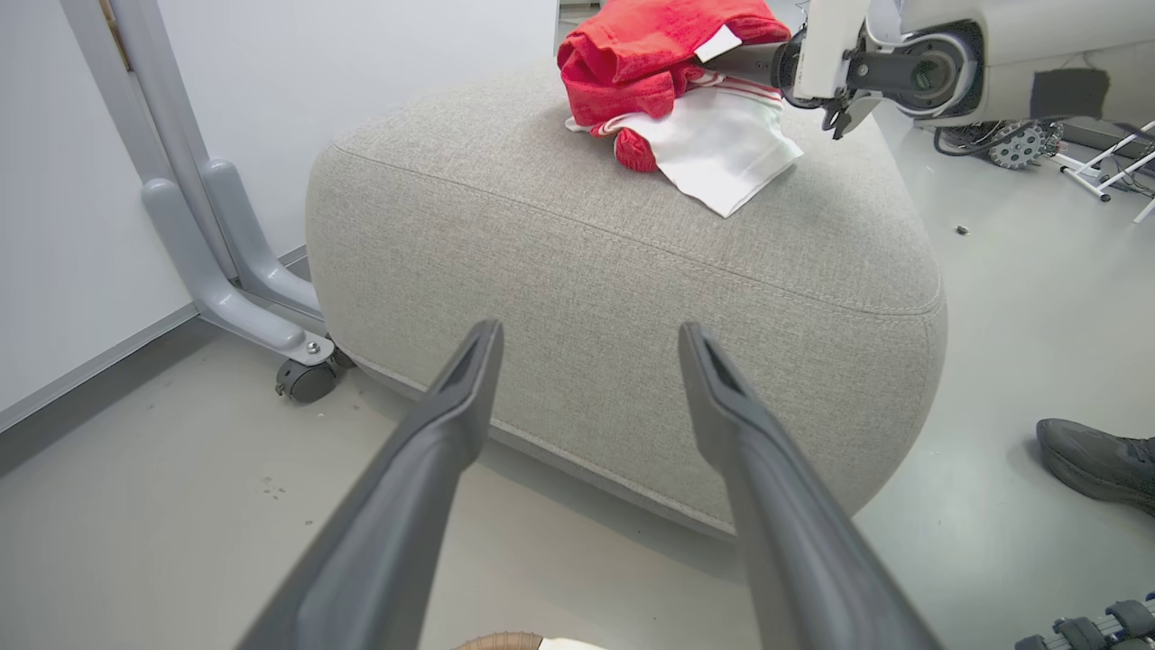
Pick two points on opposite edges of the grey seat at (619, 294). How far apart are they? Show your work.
True span ≈ 51.1 cm
Edges: (306, 240), (942, 351)
Span in the image = √((942 − 306)² + (351 − 240)²) = 646 px
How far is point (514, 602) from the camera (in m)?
0.403
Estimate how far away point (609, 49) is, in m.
0.289
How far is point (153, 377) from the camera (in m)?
0.536
